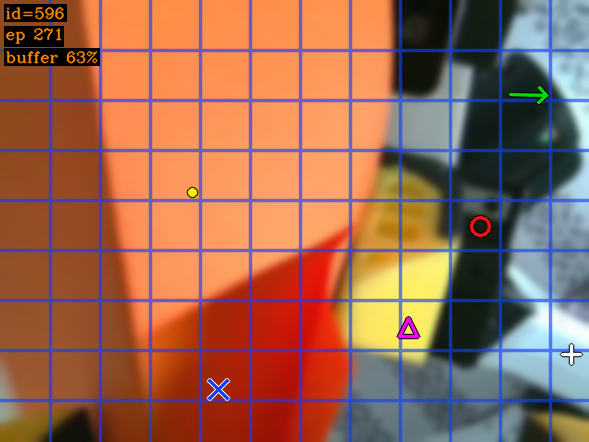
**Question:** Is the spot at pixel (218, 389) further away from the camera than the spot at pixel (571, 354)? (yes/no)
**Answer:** No

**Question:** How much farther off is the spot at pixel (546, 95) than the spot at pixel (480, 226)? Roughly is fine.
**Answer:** Approximately 2 inches

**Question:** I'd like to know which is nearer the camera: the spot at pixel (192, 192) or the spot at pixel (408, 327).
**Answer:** The spot at pixel (192, 192)

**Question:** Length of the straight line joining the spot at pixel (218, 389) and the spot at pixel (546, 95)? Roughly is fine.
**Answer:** Approximately 9 inches

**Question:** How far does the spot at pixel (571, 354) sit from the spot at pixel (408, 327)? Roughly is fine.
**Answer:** Approximately 10 inches

